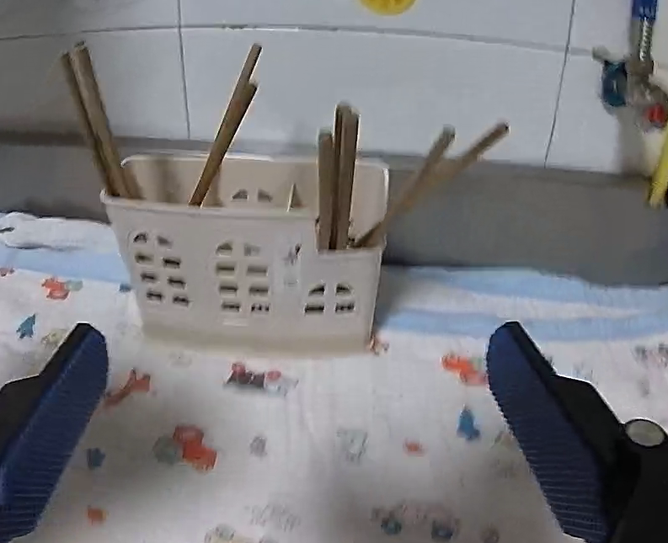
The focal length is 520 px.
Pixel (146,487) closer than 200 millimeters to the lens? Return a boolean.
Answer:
False
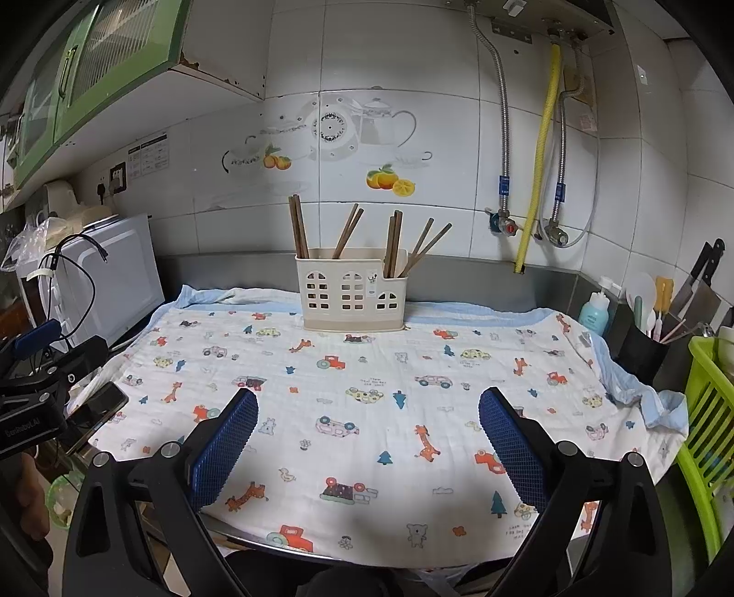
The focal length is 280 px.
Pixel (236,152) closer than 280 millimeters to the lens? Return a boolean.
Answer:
False
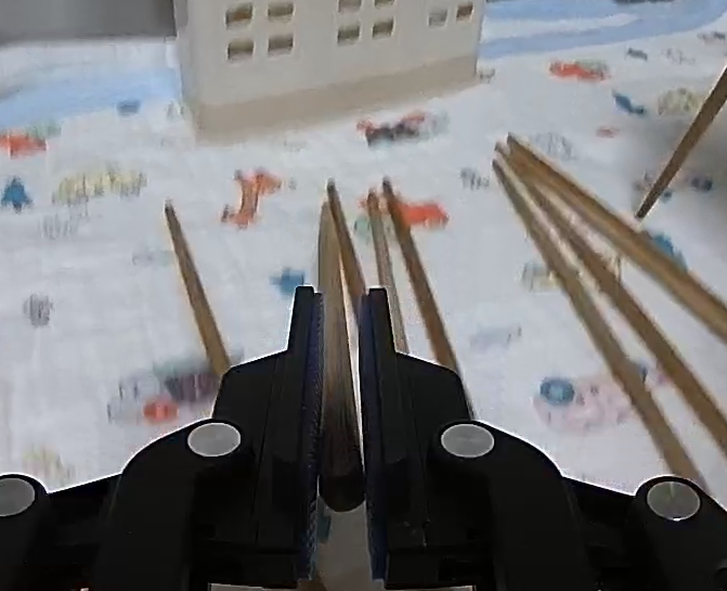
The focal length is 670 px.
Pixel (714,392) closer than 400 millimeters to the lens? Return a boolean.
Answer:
True
